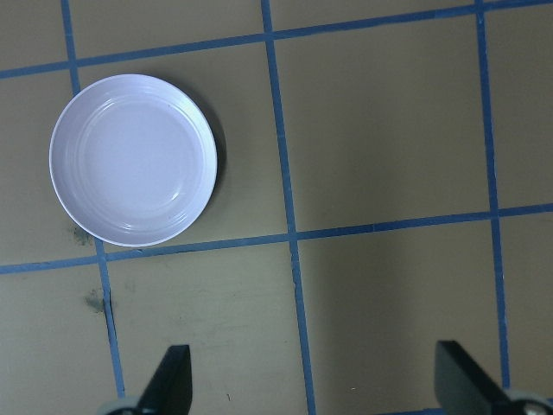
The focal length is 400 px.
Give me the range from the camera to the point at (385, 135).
470 mm.
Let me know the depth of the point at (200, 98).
477 mm.
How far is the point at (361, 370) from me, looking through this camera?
491 mm.
